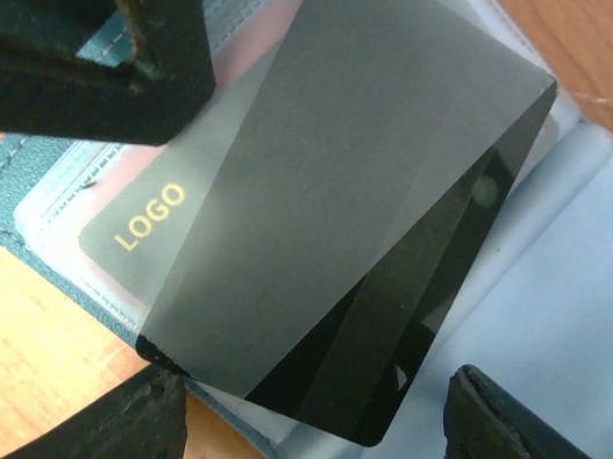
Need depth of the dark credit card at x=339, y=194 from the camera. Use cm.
Approx. 8.7 cm.
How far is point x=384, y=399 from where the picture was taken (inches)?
Approx. 3.6 in.
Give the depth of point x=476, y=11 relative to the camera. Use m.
Approx. 0.087 m.
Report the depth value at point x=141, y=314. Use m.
Approx. 0.086 m.
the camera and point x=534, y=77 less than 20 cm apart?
Yes.
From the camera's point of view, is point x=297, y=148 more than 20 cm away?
No.
